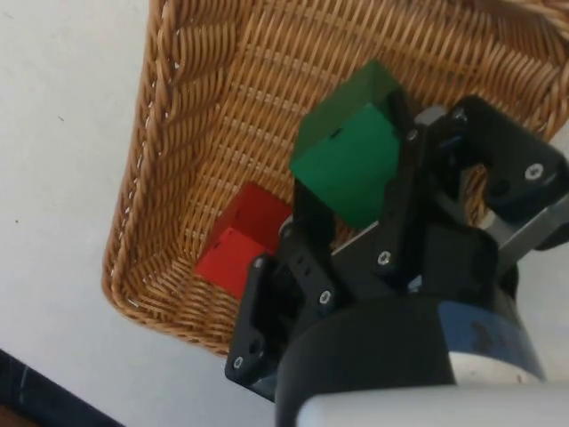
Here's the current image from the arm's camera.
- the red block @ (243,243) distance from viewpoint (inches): 12.3
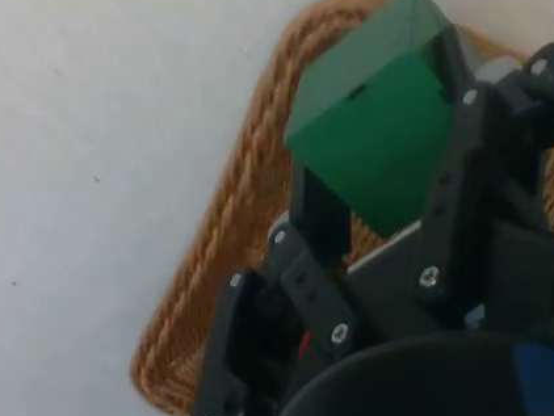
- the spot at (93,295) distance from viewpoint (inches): 20.9
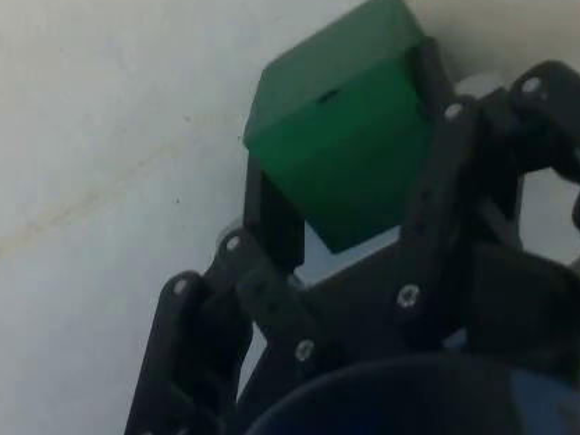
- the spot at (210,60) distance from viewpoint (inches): 11.2
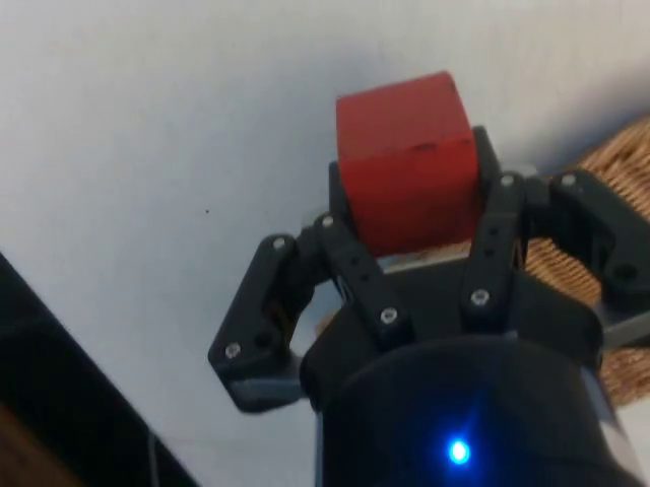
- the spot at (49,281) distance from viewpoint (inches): 19.6
